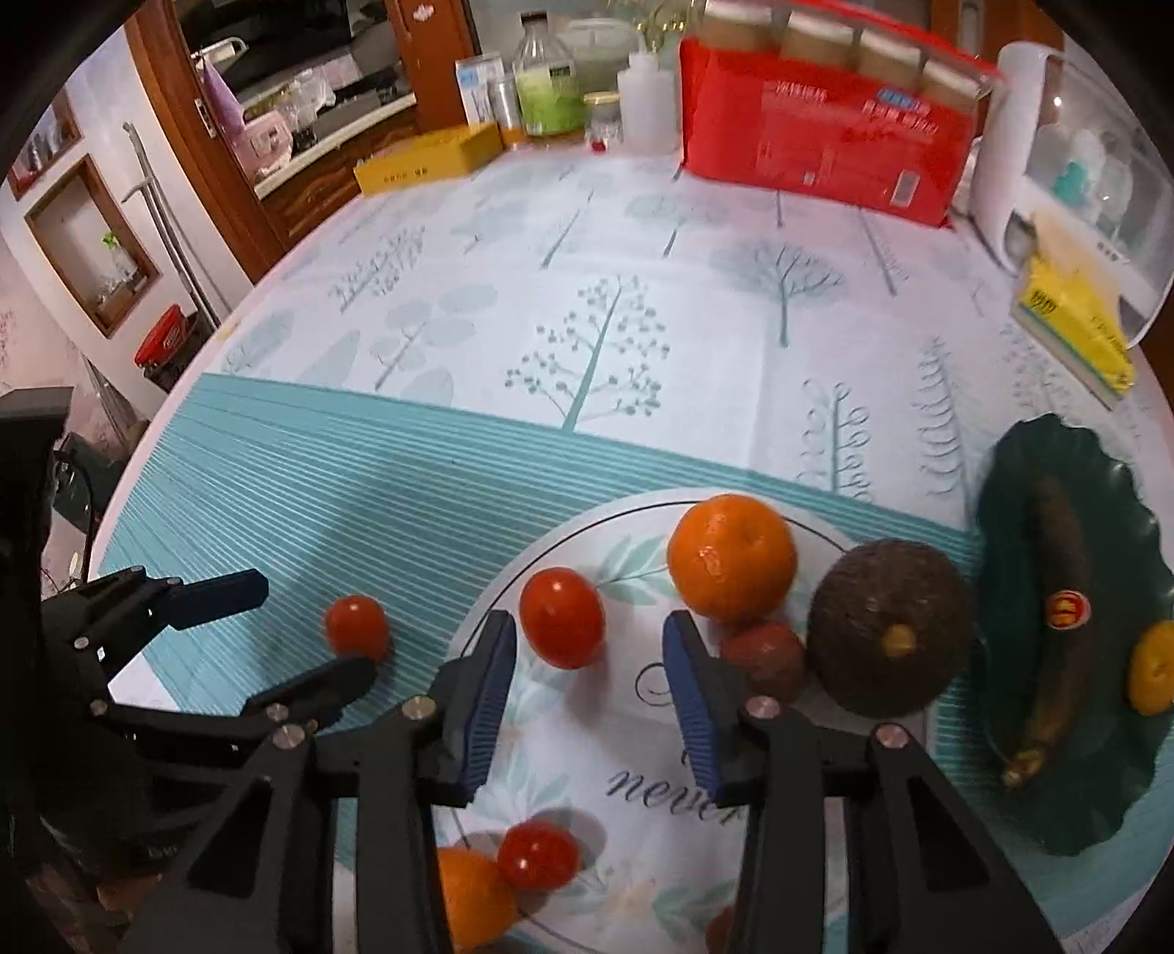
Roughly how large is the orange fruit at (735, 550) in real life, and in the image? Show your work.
Physical size ~ 4.3 cm
Edge pixels: (703, 615), (760, 501)
Size in pixels = sqrt((760 - 703)**2 + (615 - 501)**2) = 127 px
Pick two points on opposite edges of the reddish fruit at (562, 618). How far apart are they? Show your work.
Physical size ~ 3.5 cm
Edge pixels: (553, 568), (572, 668)
Size in pixels = sqrt((572 - 553)**2 + (668 - 568)**2) = 102 px
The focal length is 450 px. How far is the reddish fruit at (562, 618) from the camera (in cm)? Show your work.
Distance = focal length * physical size / size in pixels = 450 * 3.5 / 102 = 15.4 cm
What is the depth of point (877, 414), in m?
0.192
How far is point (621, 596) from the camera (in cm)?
16.8
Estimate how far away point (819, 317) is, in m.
0.228
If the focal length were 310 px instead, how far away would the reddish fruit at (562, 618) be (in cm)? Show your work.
Distance = focal length * physical size / size in pixels = 310 * 3.5 / 102 = 10.6 cm
